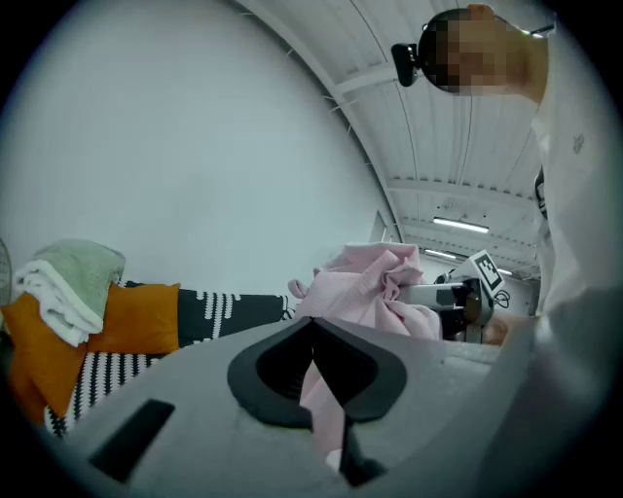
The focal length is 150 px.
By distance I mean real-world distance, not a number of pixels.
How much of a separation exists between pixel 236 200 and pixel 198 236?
333 millimetres

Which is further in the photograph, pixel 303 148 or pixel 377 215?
pixel 377 215

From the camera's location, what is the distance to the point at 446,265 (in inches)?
166.95

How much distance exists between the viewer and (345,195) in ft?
5.973

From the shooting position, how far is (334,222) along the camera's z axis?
176.0 centimetres

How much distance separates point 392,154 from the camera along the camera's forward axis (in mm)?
1864

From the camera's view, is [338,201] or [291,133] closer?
[291,133]

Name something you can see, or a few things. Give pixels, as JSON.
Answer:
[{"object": "cloth", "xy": [375, 282]}]

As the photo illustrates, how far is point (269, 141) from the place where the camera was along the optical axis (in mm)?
944

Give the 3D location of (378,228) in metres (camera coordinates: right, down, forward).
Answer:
(1.524, -0.446, 3.208)

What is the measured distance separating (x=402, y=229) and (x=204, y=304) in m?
5.053

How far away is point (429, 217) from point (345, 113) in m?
3.268

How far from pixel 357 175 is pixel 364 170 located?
263 mm

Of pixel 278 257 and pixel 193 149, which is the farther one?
pixel 278 257

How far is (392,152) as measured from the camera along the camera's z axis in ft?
5.987

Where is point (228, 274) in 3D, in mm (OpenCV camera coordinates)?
(-590, 194, 945)

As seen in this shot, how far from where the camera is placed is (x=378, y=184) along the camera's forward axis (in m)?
2.615

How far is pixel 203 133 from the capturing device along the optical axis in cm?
62.0
